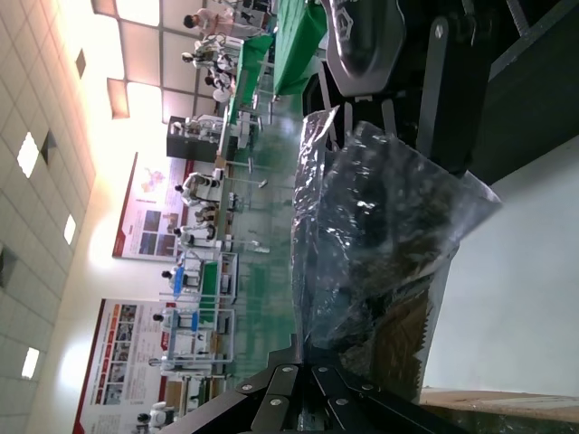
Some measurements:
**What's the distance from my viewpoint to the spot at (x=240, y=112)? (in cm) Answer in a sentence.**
Looking through the camera, the spot at (x=240, y=112) is about 591.2 cm away.

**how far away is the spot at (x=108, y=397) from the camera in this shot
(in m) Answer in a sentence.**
From the lens, the spot at (x=108, y=397) is about 6.394 m away.

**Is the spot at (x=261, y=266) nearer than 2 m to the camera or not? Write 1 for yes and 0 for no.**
0

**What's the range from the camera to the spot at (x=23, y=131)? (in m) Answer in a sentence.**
The spot at (x=23, y=131) sits 4.854 m from the camera.

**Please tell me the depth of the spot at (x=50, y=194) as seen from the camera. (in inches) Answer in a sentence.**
The spot at (x=50, y=194) appears at a camera distance of 229.0 in.

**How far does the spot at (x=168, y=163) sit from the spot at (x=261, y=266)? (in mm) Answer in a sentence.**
In the real scene, the spot at (x=261, y=266) and the spot at (x=168, y=163) are separated by 4293 mm, point to point.

